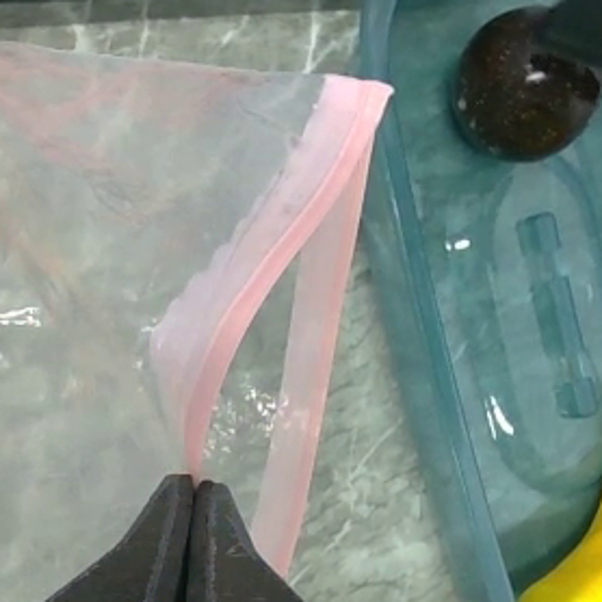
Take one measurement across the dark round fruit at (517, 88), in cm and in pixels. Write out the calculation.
True size: about 6.2 cm
Edge pixels: (475, 36), (563, 145)
Size in pixels = sqrt((563 - 475)^2 + (145 - 36)^2) = 140 px
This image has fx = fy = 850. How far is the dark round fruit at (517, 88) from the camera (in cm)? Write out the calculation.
Distance = focal length * true size / size in pixels = 850 * 6.2 / 140 = 37.6 cm
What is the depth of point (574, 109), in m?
0.364
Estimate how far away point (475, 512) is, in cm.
31.0
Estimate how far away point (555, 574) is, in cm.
37.8
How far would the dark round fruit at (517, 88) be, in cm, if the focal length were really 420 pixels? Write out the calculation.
Distance = focal length * true size / size in pixels = 420 * 6.2 / 140 = 18.6 cm
